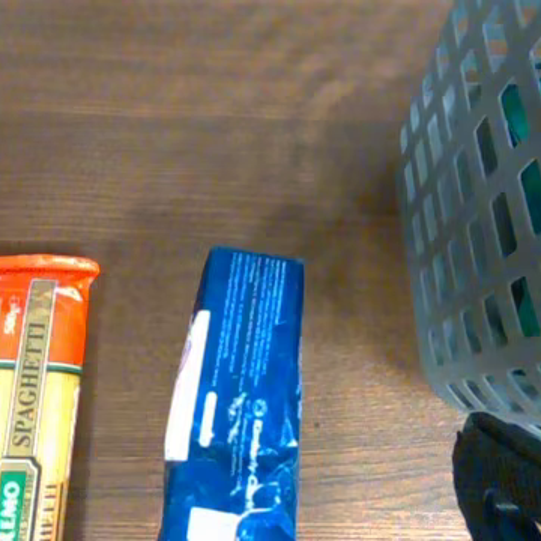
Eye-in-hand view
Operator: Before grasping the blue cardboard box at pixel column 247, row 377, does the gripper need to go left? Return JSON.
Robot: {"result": false}
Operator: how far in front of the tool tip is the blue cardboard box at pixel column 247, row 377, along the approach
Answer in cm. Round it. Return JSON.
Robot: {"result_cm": 12}
